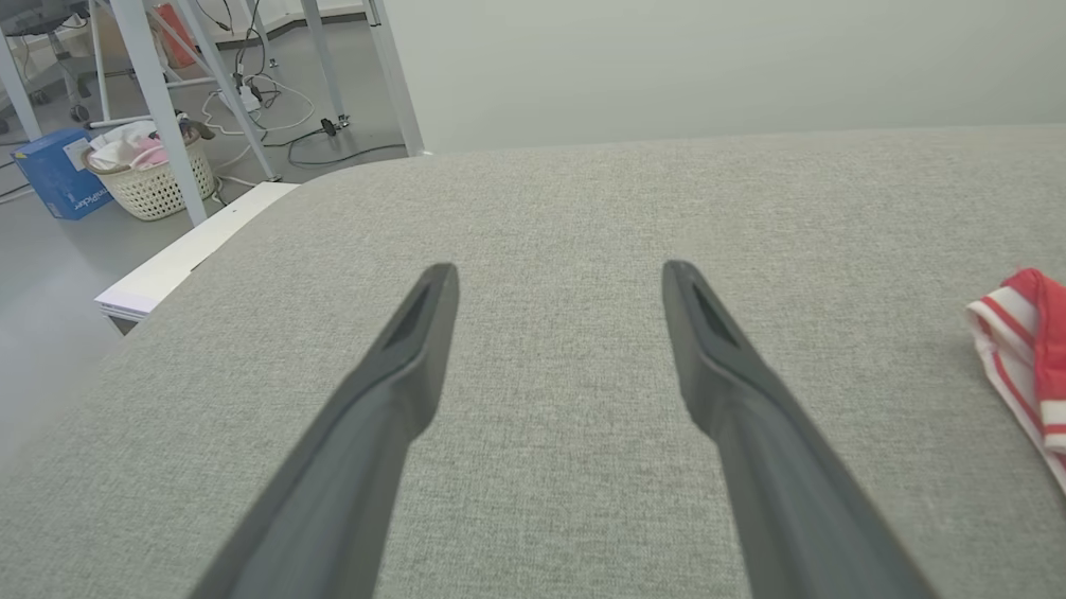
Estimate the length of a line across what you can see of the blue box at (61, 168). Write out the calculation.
True size ≈ 22.5 cm
Edges: (45, 135), (85, 215)
Size in pixels = √((85 - 45)² + (215 - 135)²) = 89 px
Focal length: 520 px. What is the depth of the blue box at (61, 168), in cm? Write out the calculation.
Distance = focal length × true size / size in pixels = 520 × 22.5 / 89 = 131.5 cm
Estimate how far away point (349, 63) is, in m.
2.286
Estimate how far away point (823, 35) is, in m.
0.565
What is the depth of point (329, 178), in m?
0.490
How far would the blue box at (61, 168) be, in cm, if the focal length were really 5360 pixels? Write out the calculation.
Distance = focal length × true size / size in pixels = 5360 × 22.5 / 89 = 1355.1 cm
